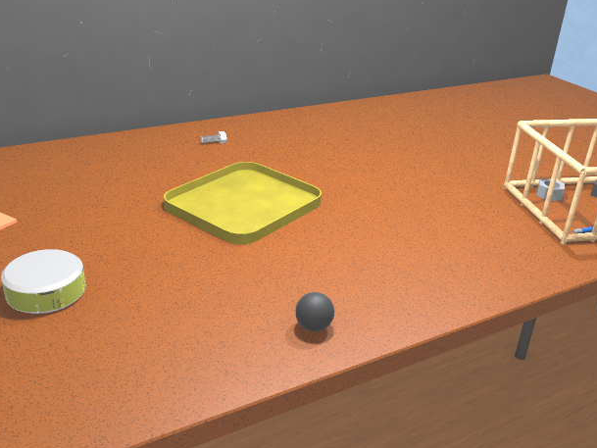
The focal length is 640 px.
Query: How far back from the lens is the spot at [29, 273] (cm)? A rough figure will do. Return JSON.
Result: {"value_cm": 72}
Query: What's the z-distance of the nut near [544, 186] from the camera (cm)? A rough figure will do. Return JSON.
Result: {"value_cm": 101}
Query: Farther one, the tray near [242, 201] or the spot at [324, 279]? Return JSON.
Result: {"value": "tray near [242, 201]"}
